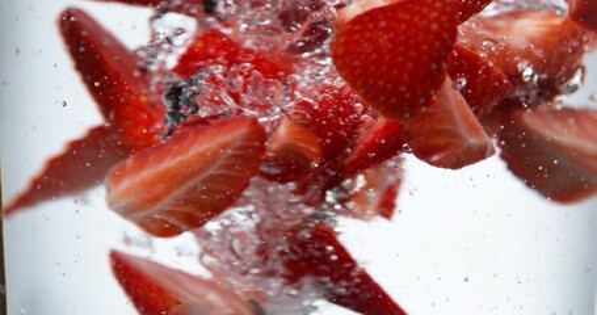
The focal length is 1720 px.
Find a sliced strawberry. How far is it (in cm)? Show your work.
Location: (186, 176)
Edge pixels: (114, 210), (265, 137)
Apparent size = √((265 - 114)² + (210 - 137)²) = 168 px
Actual size ≈ 3.4 cm
Distance = focal length · actual size / apparent size = 1720 · 3.4 / 168 = 34.8 cm
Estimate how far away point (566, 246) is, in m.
0.384
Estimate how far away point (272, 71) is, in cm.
34.2
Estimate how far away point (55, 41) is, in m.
0.373
